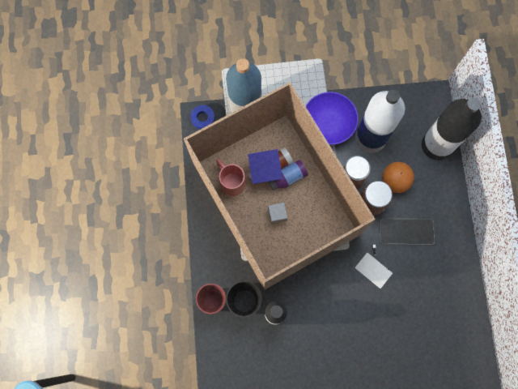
Question: Identify whichever of point (x=151, y=358) and the bottle at pixel (x=290, y=175) lies farther from the camera. Tell me briefly.
Answer: Point (x=151, y=358).

Question: Let me know whether the bowl at pixel (x=333, y=116) is farther from the camera than 3 m. Reply YES or NO.
Answer: NO

Question: Tell me how far into the scene the card at pixel (x=373, y=270) sits, measured from the camera. No need to be exact. Tell me briefly.
Answer: Approximately 1.6 m.

Question: what depth is the can at pixel (x=357, y=169) at
No need to be exact. Answer in a sentence.
Answer: It's about 1.6 m away.

